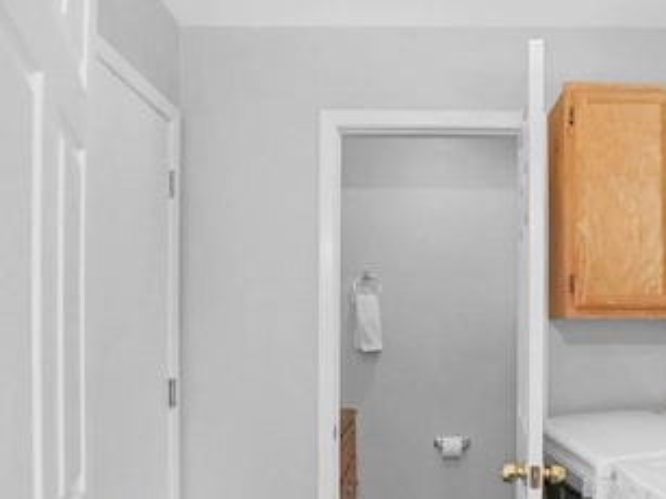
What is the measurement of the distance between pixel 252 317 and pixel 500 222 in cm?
183

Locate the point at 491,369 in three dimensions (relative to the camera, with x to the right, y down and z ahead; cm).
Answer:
(89, 68, 398)

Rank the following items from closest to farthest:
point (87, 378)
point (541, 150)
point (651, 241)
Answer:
point (87, 378) → point (541, 150) → point (651, 241)

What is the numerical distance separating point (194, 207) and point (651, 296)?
1647 mm

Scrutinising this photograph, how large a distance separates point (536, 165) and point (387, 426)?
8.30 ft

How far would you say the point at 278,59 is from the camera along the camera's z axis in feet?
9.25

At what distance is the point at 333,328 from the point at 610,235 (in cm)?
104

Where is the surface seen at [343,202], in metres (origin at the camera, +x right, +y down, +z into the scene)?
(0.07, -0.25, 4.13)

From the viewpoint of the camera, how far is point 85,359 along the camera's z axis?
1175 mm

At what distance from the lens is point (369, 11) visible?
8.75 feet

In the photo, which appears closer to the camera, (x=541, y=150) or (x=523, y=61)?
(x=541, y=150)

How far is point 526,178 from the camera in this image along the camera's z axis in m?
1.99

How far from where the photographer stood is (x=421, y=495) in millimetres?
3937

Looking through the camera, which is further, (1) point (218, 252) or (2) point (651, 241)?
(1) point (218, 252)

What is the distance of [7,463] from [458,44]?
236 cm

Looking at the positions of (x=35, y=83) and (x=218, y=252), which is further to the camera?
(x=218, y=252)

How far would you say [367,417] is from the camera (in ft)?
13.2

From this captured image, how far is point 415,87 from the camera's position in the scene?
2.75 m

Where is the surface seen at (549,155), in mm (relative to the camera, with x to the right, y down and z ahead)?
(758, -325, 2509)

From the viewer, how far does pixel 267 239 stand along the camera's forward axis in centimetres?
276

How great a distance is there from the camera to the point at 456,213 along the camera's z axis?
13.4 feet

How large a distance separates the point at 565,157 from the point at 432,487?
2.30m

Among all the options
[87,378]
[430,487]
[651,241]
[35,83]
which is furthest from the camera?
[430,487]
